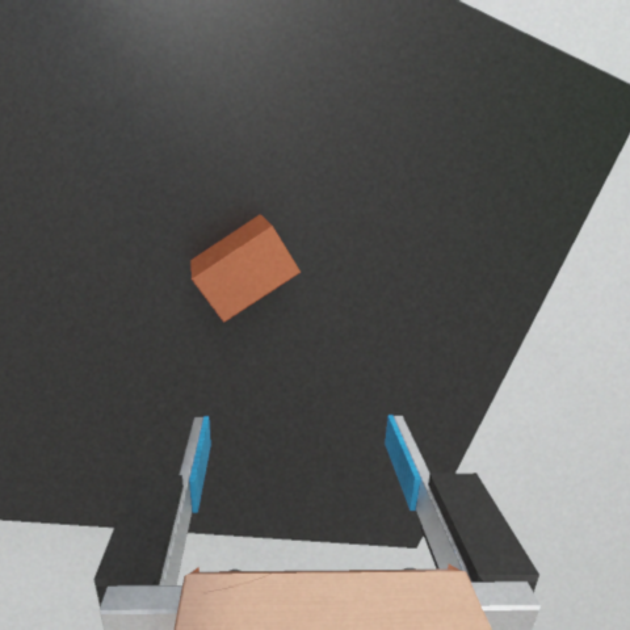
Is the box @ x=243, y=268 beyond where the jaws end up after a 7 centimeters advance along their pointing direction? Yes
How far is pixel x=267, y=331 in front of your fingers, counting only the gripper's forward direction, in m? 0.222 meters
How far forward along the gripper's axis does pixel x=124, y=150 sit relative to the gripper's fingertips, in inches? 8.0 inches
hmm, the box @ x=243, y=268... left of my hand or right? Left
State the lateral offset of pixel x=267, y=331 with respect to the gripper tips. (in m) Left: 0.013 meters
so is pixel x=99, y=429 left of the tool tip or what Yes
